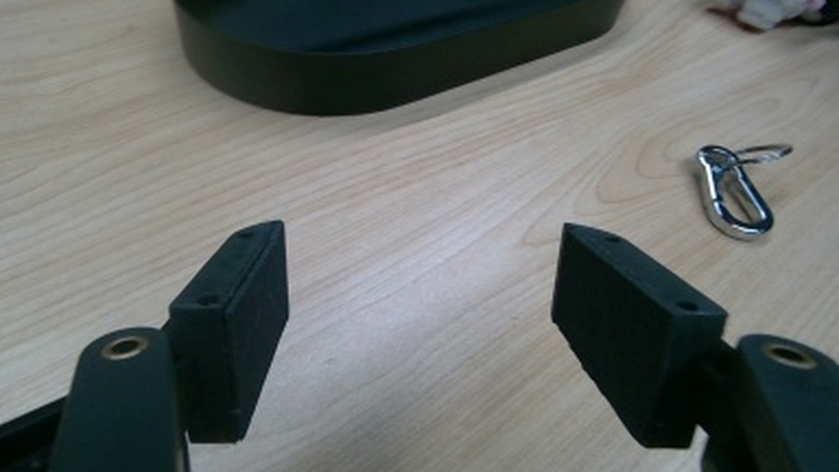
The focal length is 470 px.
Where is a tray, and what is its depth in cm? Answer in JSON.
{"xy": [348, 40], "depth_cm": 26.3}
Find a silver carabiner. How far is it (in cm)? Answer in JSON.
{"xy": [722, 162], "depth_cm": 20.3}
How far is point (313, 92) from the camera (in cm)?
20.8
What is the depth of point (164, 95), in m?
0.22
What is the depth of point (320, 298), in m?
0.15
